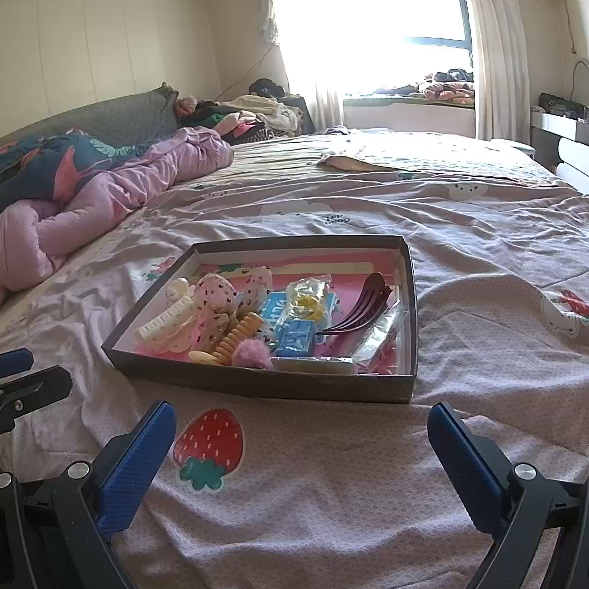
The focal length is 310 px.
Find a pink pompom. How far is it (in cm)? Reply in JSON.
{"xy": [251, 352], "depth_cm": 24.9}
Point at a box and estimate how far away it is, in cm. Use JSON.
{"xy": [356, 253], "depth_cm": 39.2}
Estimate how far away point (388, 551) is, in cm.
13.4
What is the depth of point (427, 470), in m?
0.18
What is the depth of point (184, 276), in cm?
42.0
